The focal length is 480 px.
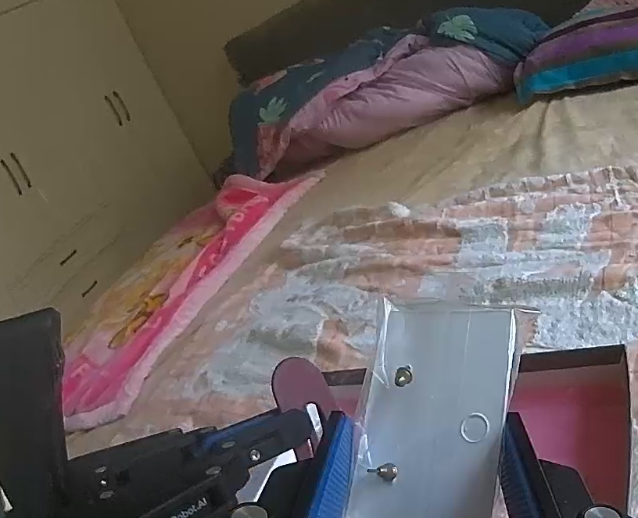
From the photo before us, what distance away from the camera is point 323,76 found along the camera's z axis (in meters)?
1.361

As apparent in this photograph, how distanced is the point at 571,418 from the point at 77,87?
2911mm

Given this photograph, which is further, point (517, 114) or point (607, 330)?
point (517, 114)

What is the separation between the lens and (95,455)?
0.223 m

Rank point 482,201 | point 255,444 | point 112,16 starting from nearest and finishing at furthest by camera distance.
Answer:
point 255,444 → point 482,201 → point 112,16

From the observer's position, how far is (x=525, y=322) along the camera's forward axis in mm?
423

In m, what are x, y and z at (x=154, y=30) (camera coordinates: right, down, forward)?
(-1.096, -1.430, 2.661)

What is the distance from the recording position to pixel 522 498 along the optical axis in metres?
0.079

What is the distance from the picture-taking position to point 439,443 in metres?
0.114

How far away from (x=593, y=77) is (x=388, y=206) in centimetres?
59.9

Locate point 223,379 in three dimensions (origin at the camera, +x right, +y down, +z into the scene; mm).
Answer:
(-134, 158, 630)

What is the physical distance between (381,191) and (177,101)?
7.682ft

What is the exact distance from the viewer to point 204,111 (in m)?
2.836

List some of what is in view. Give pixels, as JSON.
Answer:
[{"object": "clear plastic bag", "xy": [441, 421]}]

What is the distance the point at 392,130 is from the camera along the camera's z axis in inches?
52.11

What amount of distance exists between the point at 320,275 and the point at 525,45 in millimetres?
882

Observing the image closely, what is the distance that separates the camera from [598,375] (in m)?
0.304

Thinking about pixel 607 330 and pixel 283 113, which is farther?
pixel 283 113
